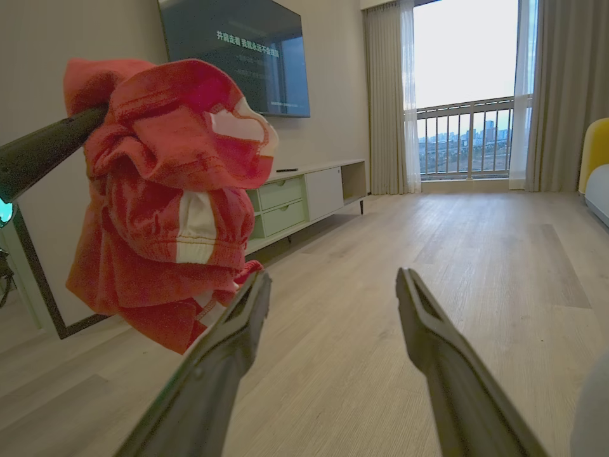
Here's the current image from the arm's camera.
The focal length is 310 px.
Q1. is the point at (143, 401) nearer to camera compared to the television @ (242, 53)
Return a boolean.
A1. true

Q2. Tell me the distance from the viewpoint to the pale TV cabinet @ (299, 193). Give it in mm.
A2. 2027 mm

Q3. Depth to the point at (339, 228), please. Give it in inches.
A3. 99 in

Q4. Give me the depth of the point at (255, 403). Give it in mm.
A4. 846 mm

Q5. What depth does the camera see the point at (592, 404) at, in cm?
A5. 38 cm

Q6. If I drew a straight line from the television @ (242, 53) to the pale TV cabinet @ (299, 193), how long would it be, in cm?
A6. 89 cm

